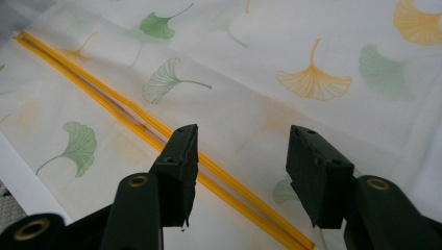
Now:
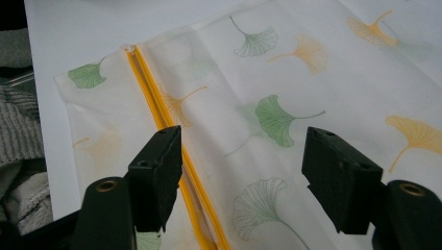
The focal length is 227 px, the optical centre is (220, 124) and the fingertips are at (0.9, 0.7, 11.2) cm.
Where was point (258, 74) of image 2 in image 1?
[133, 5]
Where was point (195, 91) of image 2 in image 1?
[88, 39]
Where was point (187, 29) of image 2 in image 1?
[65, 4]
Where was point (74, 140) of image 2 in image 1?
out of view
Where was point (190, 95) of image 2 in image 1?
[85, 43]
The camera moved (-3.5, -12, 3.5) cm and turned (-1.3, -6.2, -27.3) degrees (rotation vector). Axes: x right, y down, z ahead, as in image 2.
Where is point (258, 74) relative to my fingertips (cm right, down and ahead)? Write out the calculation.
Match in image 1: (133, 5)
Lens distortion: small
Corrected for the turn = (133, 5) rotated by (1.3, 6.2, 27.3) degrees = (222, -20)
Disparity in y = -20 − 74 = -94 px
Pixels from centre = -20 − 124 = -144 px
Depth = (focal length × move down − pixels from centre × move ahead) ÷ disparity = (227 × (-12) − (-144) × 3.5) ÷ (-94) = (-2724 − (-504)) ÷ (-94) = -2220 ÷ (-94) = 23.6 cm
Right of the camera = (x − centre x) × depth ÷ focal length = (258 − 220) × 23.6 ÷ 227 = 4.0 cm
Down from the camera = (y − centre y) × depth ÷ focal length = (74 − 124) × 23.6 ÷ 227 = -5.2 cm
Offset = (right, down, depth) − fingertips = (4.0, -5.2, 23.6) − (0.9, 0.7, 11.2) = (3.1, -5.9, 12.4) cm
Between the fingers? no
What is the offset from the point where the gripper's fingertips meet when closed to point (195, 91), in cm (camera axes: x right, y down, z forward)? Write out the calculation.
Match in image 1: (88, 39)
Lens distortion: small
Corrected for the turn = (88, 39) rotated by (1.3, 6.2, 27.3) degrees = (169, -7)
Disparity in y = -7 − 91 = -98 px
Pixels from centre = -7 − 124 = -131 px
Depth = (focal length × move down − pixels from centre × move ahead) ÷ disparity = (227 × (-12) − (-131) × 3.5) ÷ (-98) = (-2724 − (-458.5)) ÷ (-98) = -2265.5 ÷ (-98) = 23.1 cm
Right of the camera = (x − centre x) × depth ÷ focal length = (195 − 220) × 23.1 ÷ 227 = -2.5 cm
Down from the camera = (y − centre y) × depth ÷ focal length = (91 − 124) × 23.1 ÷ 227 = -3.4 cm
Offset = (right, down, depth) − fingertips = (-2.5, -3.4, 23.1) − (0.9, 0.7, 11.2) = (-3.4, -4.1, 11.9) cm
Between the fingers? no
